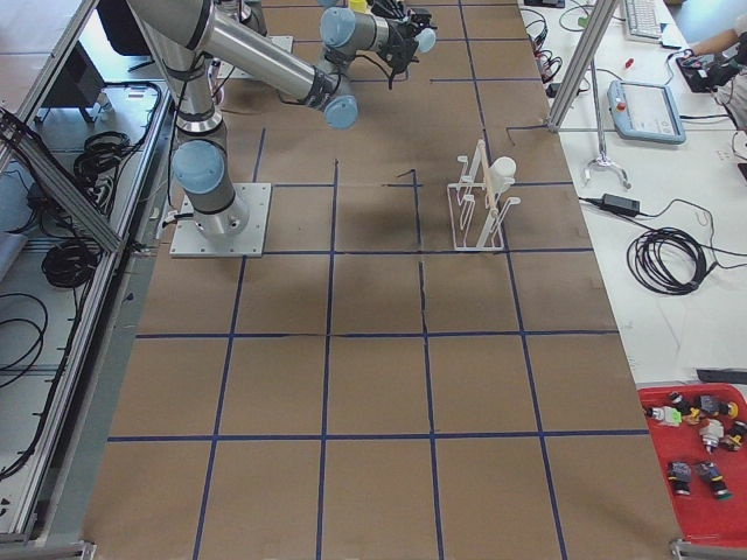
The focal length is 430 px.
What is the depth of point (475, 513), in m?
0.869
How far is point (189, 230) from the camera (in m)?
1.201
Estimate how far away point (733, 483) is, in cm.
94.8
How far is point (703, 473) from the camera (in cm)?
94.5
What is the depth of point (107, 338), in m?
1.921
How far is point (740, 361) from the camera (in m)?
1.093
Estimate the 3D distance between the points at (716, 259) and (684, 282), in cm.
13.1
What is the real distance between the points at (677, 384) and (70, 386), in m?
2.021
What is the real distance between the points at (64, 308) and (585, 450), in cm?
199.6
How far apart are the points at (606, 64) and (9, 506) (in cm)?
268.8
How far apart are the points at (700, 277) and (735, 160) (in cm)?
52.7
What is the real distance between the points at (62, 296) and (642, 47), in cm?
264.5
